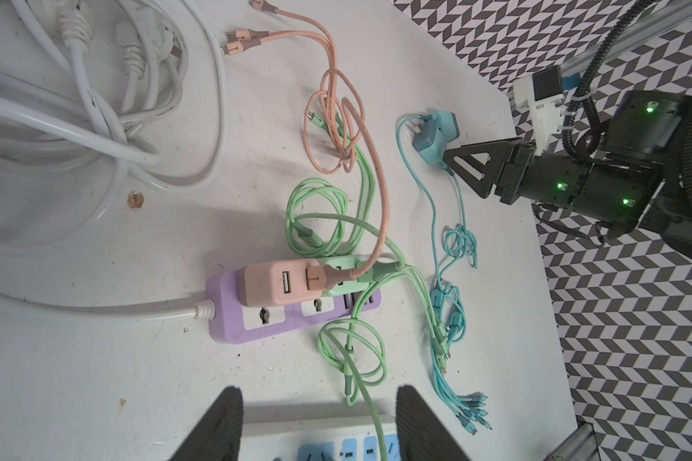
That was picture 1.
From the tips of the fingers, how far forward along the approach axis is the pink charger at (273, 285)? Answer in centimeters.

8.8

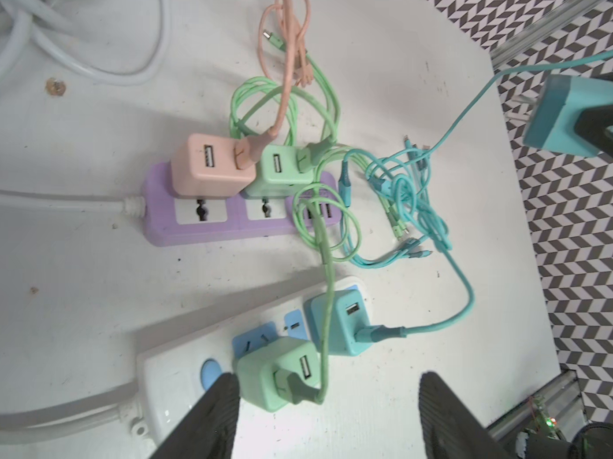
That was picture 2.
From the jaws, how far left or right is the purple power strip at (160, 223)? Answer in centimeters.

10.3 left

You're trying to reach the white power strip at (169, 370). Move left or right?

left

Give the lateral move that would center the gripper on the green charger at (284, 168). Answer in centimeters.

2.4 left

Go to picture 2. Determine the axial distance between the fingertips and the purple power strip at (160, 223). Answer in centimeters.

10.9

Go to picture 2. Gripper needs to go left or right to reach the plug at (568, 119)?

right

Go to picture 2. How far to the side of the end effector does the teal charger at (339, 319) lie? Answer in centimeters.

1.3 right

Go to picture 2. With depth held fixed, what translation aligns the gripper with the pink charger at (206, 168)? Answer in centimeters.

6.5 left and 3.7 up

